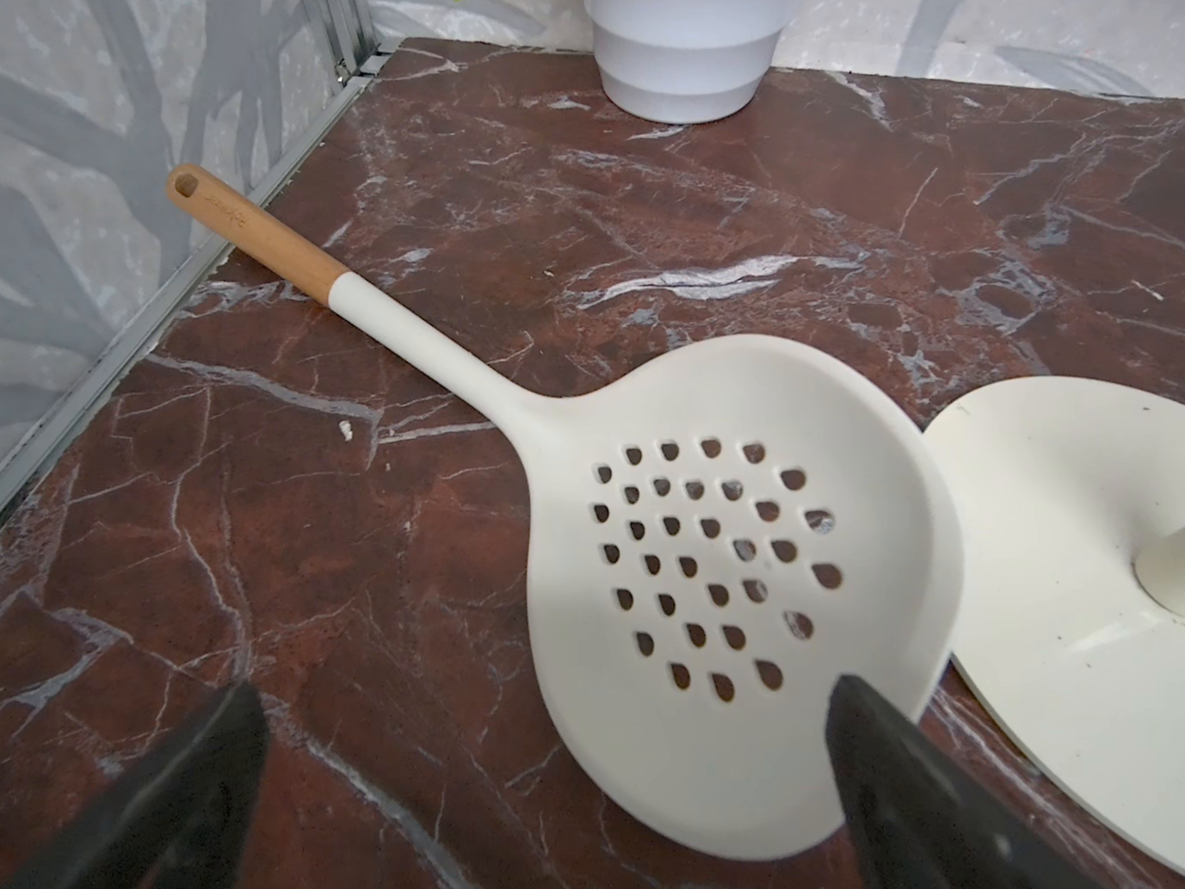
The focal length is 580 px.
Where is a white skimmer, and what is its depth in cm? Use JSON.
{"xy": [630, 422], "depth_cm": 18.1}
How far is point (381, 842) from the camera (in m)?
0.141
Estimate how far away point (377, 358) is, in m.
0.231
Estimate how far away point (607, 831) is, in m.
0.141
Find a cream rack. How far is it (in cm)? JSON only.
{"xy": [1121, 674], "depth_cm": 15.1}
